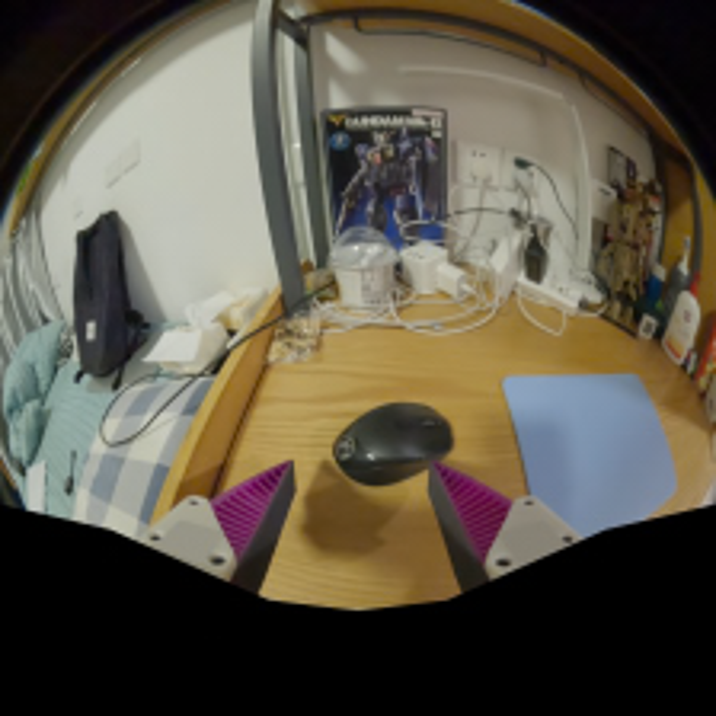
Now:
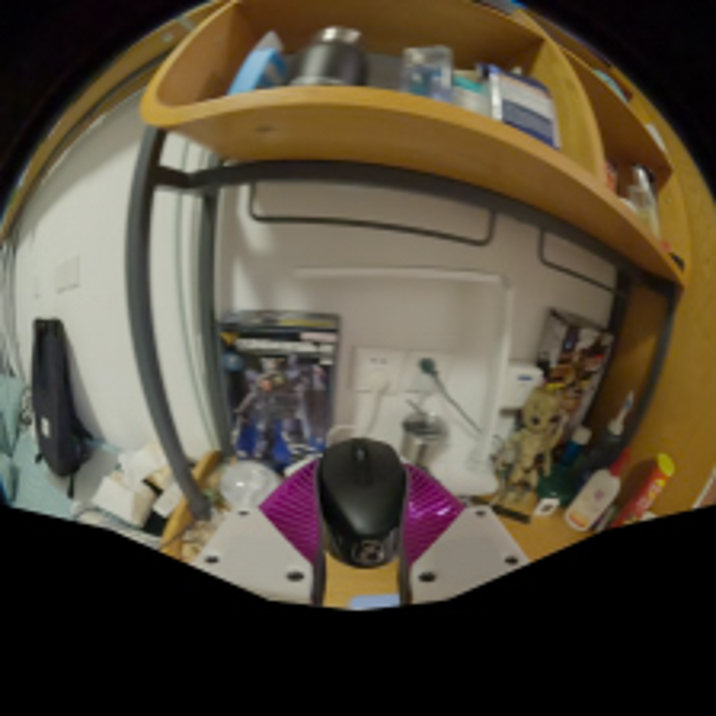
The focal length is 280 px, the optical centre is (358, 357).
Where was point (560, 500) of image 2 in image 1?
[657, 323]
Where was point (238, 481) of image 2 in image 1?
[353, 245]
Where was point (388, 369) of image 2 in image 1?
[488, 162]
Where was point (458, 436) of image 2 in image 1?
[557, 249]
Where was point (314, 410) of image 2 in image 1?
[428, 184]
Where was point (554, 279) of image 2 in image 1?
[605, 125]
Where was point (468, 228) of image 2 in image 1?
[527, 69]
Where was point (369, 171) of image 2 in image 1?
out of view
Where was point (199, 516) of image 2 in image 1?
[296, 307]
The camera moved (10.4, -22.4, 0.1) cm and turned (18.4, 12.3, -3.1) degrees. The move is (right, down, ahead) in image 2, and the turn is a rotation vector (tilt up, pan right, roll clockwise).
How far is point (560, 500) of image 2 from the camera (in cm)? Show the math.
Match in image 1: (657, 323)
Lens distortion: too large to triangulate
Depth by eye ≈ 41.4 cm
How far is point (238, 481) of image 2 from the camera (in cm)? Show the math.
Match in image 1: (353, 245)
Lens distortion: too large to triangulate
Depth by eye ≈ 37.6 cm
